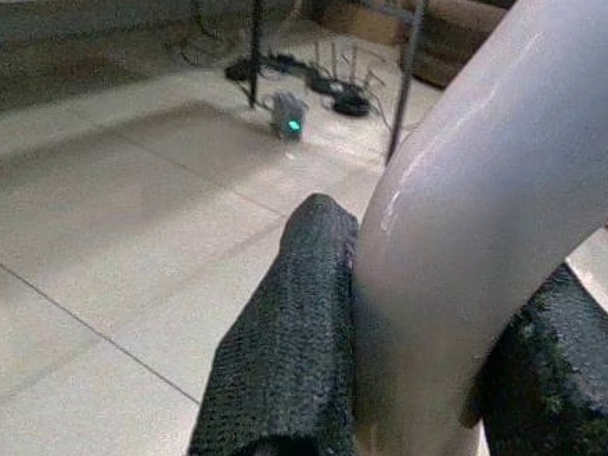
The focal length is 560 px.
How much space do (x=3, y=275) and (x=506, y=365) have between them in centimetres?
108.3

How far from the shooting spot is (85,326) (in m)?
0.937

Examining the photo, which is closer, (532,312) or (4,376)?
(532,312)

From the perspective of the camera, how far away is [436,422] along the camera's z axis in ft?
0.245

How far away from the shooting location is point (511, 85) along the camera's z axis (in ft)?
0.189

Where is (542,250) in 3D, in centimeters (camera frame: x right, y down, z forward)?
(2.6, 0.2, 6.0)

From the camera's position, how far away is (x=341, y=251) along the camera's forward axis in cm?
7.6

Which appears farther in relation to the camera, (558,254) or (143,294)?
(143,294)

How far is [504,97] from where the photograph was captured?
5.8 cm

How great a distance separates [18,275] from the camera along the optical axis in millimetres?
1015

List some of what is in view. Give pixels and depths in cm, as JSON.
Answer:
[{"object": "pale dustpan handle", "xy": [536, 160], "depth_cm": 5.6}]

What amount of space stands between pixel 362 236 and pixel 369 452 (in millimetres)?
33

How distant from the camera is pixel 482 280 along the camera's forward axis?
62mm

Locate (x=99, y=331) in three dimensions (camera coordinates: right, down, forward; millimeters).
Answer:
(-319, 161, 932)

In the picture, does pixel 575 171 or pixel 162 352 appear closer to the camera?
pixel 575 171

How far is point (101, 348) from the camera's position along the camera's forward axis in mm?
906

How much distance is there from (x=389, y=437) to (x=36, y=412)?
0.848 meters
